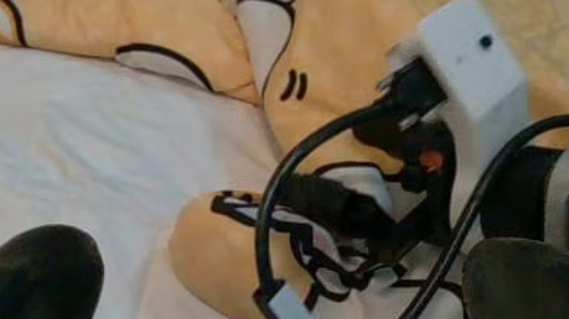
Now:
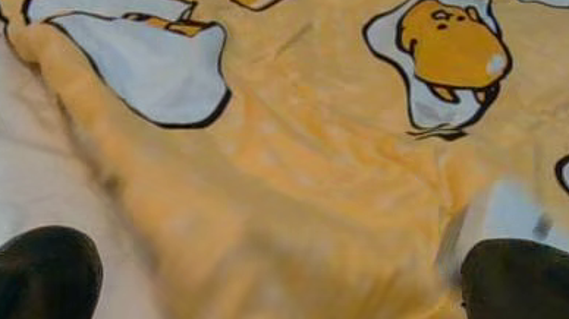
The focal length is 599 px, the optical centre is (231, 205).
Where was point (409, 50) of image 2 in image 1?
hidden
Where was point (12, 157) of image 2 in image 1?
out of view
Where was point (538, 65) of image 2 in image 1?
hidden
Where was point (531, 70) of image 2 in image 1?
hidden
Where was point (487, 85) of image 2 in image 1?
hidden
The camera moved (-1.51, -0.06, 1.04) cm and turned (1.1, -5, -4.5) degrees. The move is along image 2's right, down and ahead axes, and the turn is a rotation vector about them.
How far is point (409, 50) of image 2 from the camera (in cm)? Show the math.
Match in image 1: hidden, so can't triangulate
Depth ≈ 50.9 cm
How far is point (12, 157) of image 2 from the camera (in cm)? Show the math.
Match in image 1: out of view, so can't triangulate
Depth ≈ 36.9 cm
